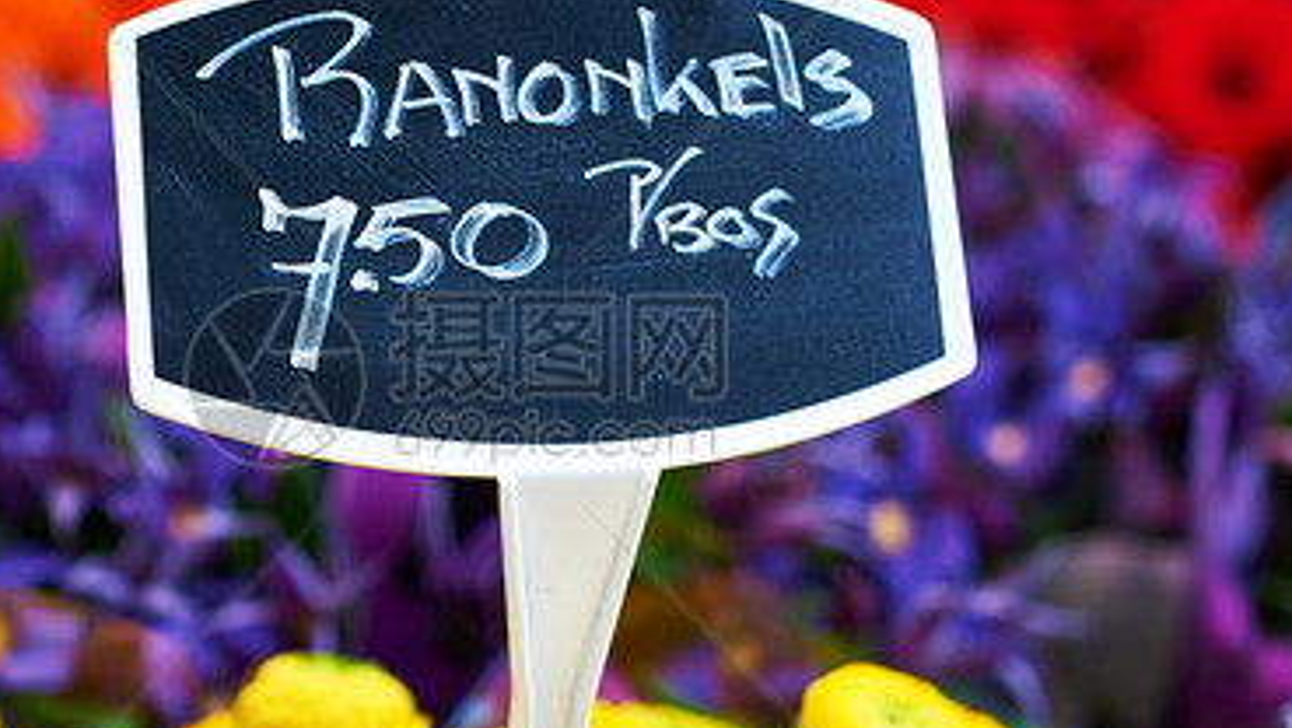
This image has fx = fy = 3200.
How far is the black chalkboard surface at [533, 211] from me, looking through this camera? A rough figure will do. Roughly 48 centimetres from the viewpoint.
